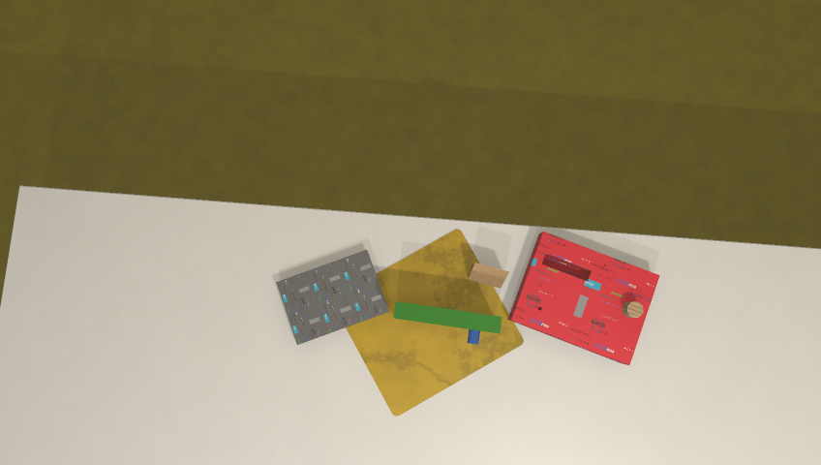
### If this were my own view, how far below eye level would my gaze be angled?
about 83°

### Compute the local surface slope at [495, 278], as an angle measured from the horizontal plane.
about 66°

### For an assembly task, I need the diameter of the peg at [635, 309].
about 2.8 centimetres

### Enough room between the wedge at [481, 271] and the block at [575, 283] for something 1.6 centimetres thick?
yes

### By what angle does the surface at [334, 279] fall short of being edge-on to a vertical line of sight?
about 90°

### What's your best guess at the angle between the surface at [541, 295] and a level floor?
about 0°

